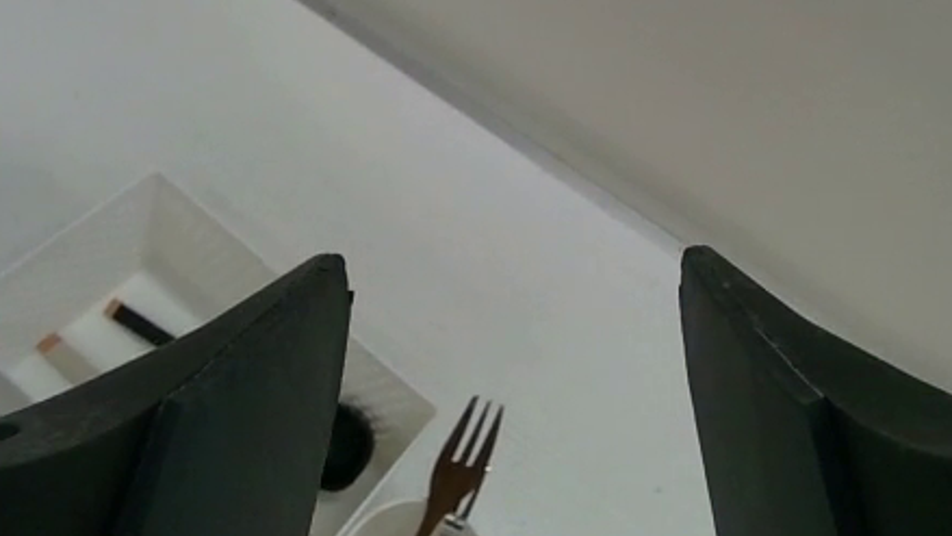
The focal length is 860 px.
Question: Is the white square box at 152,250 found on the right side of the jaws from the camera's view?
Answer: no

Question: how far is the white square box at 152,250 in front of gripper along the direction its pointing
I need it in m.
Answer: about 0.200 m

